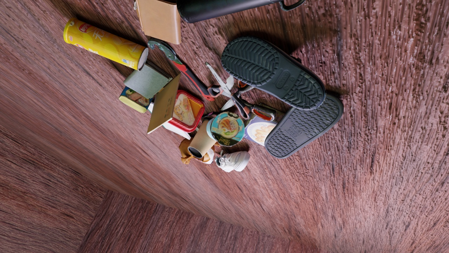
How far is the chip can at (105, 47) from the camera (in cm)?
88.0
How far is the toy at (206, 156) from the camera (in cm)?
129.0
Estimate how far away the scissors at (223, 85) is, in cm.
86.5
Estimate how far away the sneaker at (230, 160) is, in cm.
132.2
